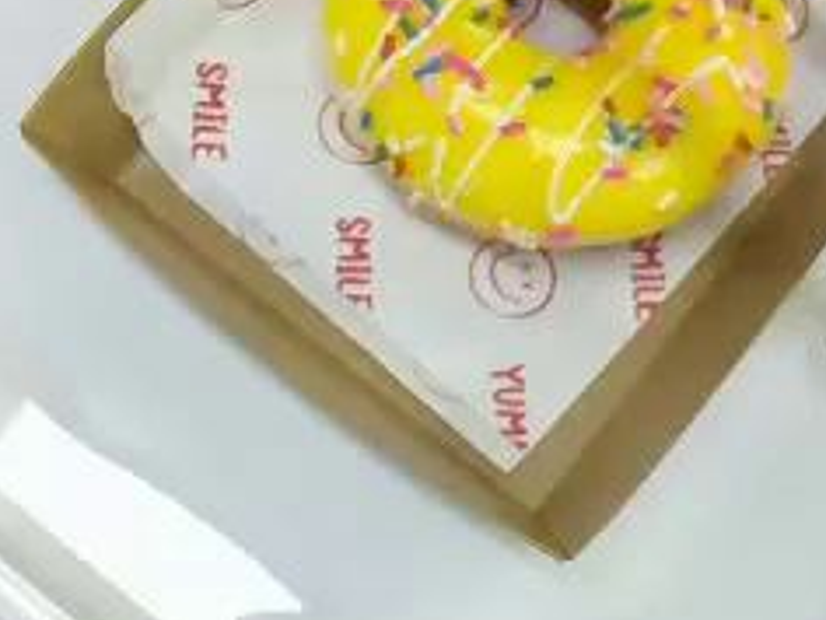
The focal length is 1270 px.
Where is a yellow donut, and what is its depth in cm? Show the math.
Pixel: (544, 148)
Endpoints: (327, 28), (782, 28)
Size in pixels = 782 - 327 = 455 px
True size ≈ 8.9 cm
Distance = focal length · true size / size in pixels = 1270 · 8.9 / 455 = 24.8 cm
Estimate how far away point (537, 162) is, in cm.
22.7
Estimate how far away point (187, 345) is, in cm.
24.6
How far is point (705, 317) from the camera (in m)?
0.249
